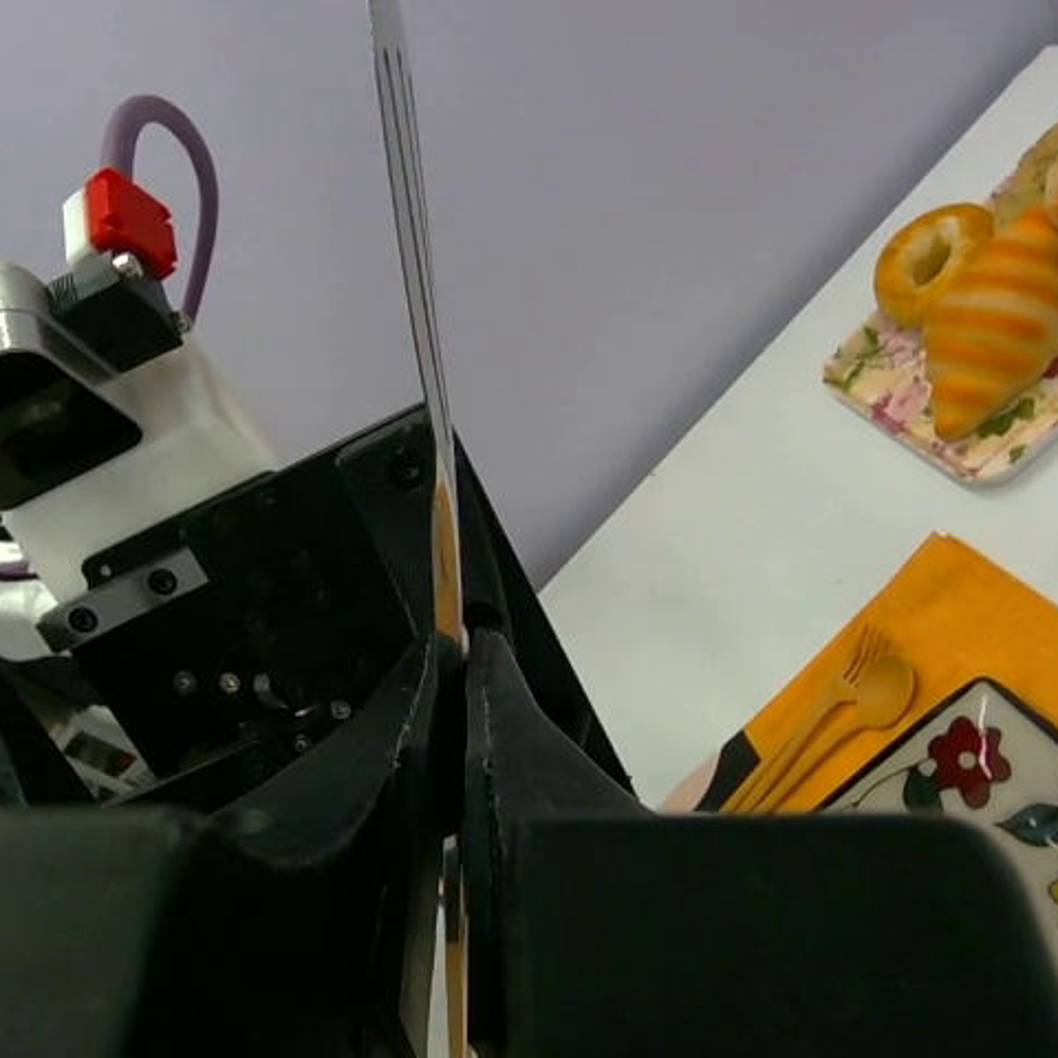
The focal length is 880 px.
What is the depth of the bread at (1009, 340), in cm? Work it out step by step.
True span ≈ 7.7 cm
Edge pixels: (952, 283), (1041, 372)
Apparent span = √((1041 - 952)² + (372 - 283)²) = 126 px
Depth = focal length · true span / apparent span = 880 · 7.7 / 126 = 53.8 cm
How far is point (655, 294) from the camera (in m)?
0.782
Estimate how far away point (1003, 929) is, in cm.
3.1
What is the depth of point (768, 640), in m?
0.595
